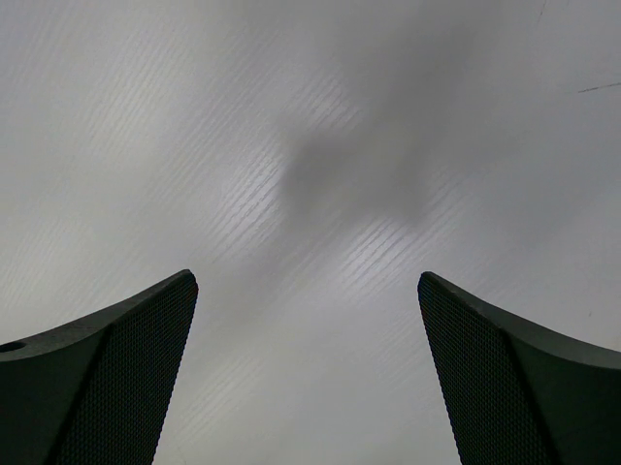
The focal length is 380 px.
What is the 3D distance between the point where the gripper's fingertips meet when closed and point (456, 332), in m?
0.060

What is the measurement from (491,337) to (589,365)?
0.092 ft

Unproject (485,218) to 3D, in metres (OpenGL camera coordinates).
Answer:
(0.094, 0.007, -0.206)

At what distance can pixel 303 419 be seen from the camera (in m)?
0.269

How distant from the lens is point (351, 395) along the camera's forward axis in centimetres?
25.7

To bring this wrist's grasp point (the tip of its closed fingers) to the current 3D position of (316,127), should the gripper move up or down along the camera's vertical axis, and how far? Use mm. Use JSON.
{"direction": "up", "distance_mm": 74}

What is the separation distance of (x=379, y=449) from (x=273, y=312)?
0.129m

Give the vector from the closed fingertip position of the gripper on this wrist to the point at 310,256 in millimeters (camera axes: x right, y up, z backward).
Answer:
(2, 4, -77)

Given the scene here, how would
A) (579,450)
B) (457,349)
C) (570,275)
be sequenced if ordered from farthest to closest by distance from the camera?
(570,275), (457,349), (579,450)

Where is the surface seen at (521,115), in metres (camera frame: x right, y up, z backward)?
(0.104, 0.058, -0.187)

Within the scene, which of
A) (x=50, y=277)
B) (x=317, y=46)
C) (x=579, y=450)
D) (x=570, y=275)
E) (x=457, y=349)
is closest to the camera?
(x=579, y=450)

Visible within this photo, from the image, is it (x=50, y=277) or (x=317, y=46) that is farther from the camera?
(x=50, y=277)

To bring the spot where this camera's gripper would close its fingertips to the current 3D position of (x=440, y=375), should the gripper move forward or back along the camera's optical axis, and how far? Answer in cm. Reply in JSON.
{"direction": "back", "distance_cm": 2.2}

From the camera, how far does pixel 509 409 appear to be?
8.2 centimetres

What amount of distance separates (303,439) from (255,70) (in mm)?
249

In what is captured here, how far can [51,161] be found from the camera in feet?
0.748

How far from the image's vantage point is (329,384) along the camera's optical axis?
10.07 inches

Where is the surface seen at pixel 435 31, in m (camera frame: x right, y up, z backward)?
(0.059, 0.096, -0.179)

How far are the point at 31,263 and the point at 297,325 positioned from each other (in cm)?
18.6

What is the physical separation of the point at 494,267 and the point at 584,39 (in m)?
0.119

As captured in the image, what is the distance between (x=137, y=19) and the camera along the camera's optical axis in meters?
0.195

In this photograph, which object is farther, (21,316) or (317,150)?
(21,316)

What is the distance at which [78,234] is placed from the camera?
24.3cm

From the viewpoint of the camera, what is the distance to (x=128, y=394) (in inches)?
3.75

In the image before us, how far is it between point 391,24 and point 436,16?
0.021 metres

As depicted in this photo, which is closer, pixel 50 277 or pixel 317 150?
pixel 317 150

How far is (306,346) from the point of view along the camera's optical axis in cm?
24.8
